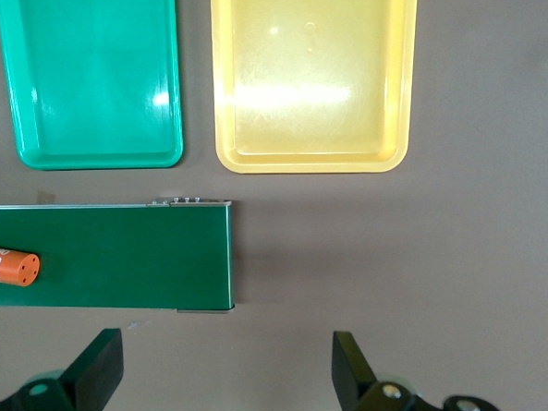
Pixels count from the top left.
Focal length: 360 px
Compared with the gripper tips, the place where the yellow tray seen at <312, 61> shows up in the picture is higher.
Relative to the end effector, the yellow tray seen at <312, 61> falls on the right.
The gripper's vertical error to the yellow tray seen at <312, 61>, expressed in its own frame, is 8.9 inches up.
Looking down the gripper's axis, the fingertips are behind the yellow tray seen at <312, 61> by 14.2 inches.
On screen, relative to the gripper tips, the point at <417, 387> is lower.
